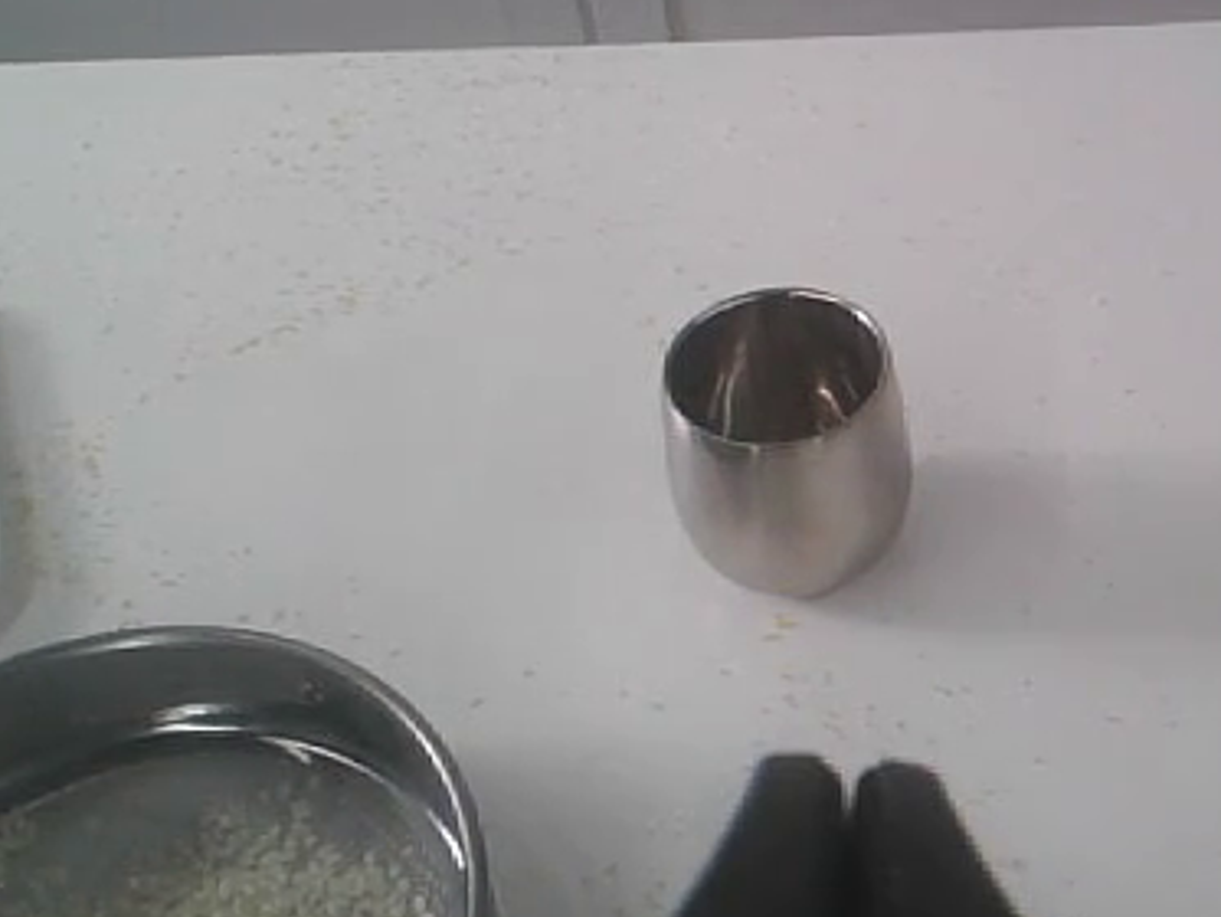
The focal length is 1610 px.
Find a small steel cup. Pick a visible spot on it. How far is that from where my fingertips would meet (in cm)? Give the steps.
Where the fingertips would meet: pixel (840, 884), depth ≈ 12.0 cm
Small steel cup: pixel (780, 397), depth ≈ 50.3 cm
Ahead = object depth − fingertip depth = 50.3 − 12.0 = 38.3 cm
Right of the fingertips ≈ -2.0 cm
Down from the fingertips ≈ -5.0 cm
Total distance = √(ahead² + right² + down²) = √(38.3² + (-2.0)² + (-5.0)²) = 38.7 cm
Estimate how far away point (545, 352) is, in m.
0.59
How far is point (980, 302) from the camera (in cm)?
59.2
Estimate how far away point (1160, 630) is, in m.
0.48
